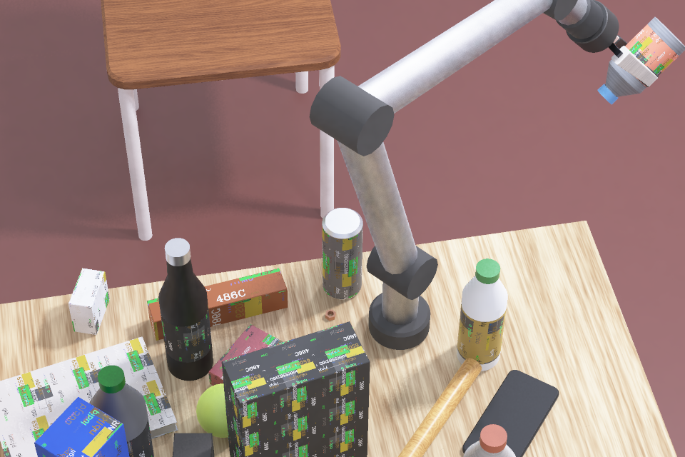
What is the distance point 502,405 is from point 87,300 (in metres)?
0.55

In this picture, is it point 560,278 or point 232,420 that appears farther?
point 560,278

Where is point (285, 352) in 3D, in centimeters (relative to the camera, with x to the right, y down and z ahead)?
(-6.6, 14.2, 181.7)

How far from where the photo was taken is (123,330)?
2101mm

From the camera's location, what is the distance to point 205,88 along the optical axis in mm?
3565

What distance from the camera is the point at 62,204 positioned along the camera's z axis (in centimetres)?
333.4

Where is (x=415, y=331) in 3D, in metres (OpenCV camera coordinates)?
(0.095, 0.134, 2.060)

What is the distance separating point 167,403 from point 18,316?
261 mm

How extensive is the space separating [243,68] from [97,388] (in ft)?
3.48

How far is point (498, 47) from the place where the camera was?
3.66 metres

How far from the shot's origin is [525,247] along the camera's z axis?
219.8 centimetres

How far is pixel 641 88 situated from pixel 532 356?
1.511 ft

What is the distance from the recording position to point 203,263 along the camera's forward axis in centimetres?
323.0

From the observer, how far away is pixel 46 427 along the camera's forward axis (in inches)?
77.86

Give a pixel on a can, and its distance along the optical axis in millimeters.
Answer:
[342,253], 2058 millimeters

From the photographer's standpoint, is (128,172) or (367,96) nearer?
(367,96)

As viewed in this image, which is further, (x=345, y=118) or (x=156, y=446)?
(x=156, y=446)

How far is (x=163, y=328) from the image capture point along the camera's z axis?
1.99 meters
